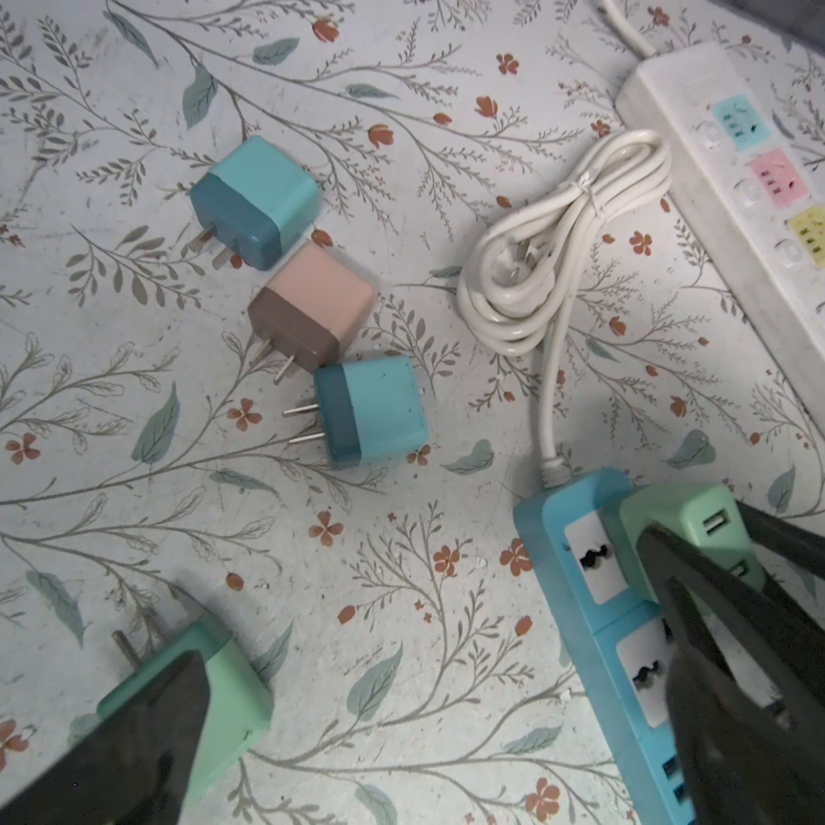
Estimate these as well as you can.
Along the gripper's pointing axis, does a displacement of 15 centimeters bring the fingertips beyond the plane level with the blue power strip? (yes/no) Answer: yes
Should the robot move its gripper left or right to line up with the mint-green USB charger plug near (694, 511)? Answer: right
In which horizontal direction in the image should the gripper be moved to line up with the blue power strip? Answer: right
